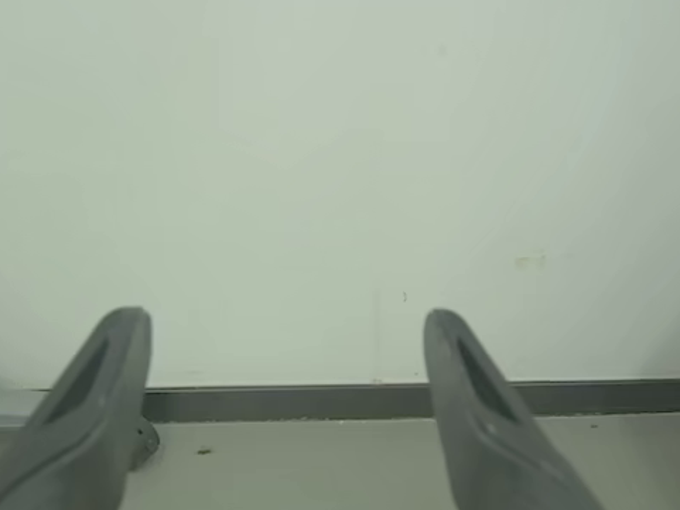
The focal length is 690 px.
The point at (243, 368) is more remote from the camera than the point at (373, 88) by 132 millimetres.
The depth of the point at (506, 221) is 702 millimetres.
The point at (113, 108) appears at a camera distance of 617 millimetres.
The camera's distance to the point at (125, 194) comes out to 655 millimetres.
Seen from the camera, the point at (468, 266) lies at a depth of 724 millimetres.
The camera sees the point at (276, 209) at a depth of 676 millimetres.
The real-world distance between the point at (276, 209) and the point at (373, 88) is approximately 147 millimetres.
